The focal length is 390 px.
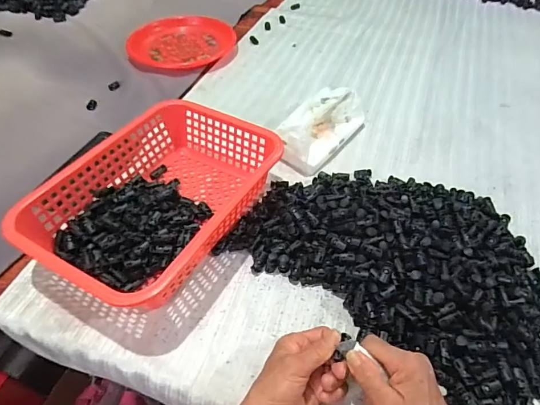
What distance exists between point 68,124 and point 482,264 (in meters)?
0.671

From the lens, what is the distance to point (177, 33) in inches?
33.58

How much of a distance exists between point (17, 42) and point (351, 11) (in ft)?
2.505

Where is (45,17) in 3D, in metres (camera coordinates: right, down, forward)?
(-0.513, -0.426, 0.946)

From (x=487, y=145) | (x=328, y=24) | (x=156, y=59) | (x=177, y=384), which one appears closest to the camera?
(x=177, y=384)

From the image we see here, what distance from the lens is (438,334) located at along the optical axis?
1.324 feet

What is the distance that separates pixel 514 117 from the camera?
676 mm

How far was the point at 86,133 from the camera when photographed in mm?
686

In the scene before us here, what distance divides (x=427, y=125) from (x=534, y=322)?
373mm

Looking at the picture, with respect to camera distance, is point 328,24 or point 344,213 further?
point 328,24

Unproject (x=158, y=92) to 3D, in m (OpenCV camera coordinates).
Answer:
(-0.204, -0.202, 0.742)

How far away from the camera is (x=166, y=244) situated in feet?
1.628

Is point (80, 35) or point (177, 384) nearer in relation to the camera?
point (177, 384)

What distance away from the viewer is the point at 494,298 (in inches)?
16.42

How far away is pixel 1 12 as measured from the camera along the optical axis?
3.138ft

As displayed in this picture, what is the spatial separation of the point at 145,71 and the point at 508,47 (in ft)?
2.539

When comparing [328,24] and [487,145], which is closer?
[487,145]

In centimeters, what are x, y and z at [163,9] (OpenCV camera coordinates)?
(-25.5, -46.4, 96.9)

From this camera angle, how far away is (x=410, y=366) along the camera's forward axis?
1.113 ft

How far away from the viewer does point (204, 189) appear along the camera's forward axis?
582 millimetres

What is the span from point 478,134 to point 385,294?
381 millimetres

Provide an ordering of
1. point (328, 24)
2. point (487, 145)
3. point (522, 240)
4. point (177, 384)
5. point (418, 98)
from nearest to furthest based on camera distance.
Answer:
point (177, 384) → point (522, 240) → point (487, 145) → point (418, 98) → point (328, 24)

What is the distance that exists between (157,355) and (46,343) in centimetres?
12.4
